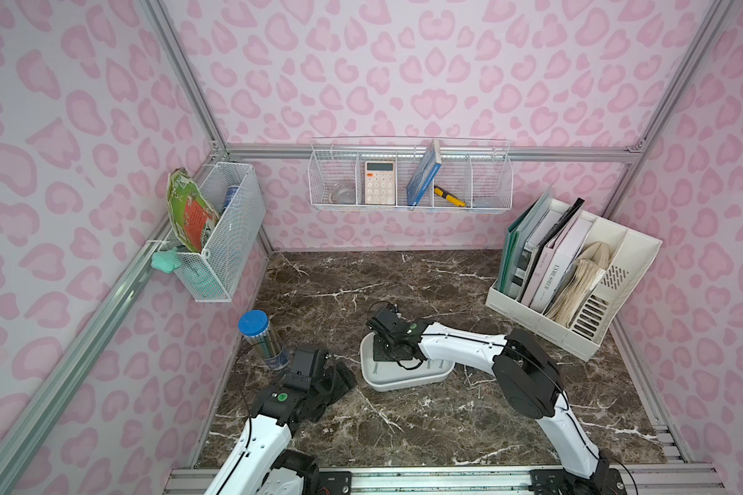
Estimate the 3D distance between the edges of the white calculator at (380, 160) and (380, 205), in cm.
12.7
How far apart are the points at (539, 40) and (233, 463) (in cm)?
103.5
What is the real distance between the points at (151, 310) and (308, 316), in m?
0.404
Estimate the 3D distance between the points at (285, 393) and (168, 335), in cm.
42.6
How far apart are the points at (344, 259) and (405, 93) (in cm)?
58.2
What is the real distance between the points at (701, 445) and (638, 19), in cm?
100.3
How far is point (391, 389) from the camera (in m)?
0.891
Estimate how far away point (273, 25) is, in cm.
75.6
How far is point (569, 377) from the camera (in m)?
0.921
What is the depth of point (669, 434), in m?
0.843
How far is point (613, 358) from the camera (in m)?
0.955
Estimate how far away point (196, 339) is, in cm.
87.9
